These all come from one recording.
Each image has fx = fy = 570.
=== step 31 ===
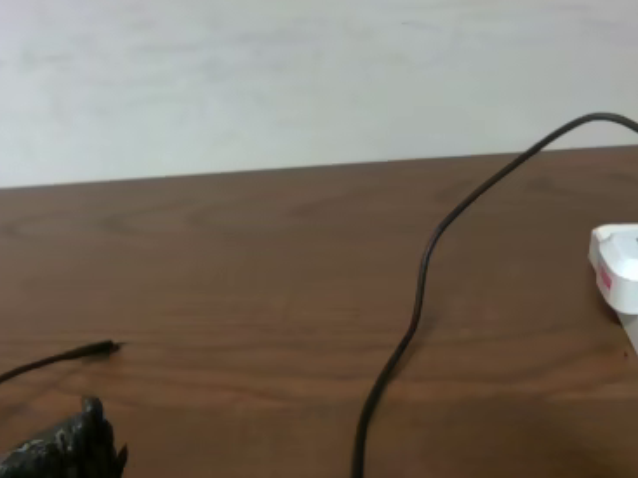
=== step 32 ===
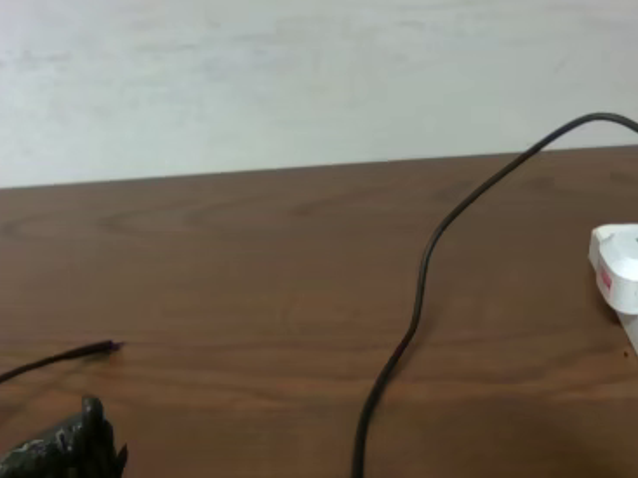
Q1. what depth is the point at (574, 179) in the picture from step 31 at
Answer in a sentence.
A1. The picture puts the point at (574, 179) in the picture from step 31 at a depth of 51.5 cm.

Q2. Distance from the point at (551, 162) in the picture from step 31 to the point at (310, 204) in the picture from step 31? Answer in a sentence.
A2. A straight line from the point at (310, 204) in the picture from step 31 to the point at (551, 162) in the picture from step 31 would be 25.0 cm long.

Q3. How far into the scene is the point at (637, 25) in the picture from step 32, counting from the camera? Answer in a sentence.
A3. The distance from the camera to the point at (637, 25) in the picture from step 32 comes out to 50.9 cm.

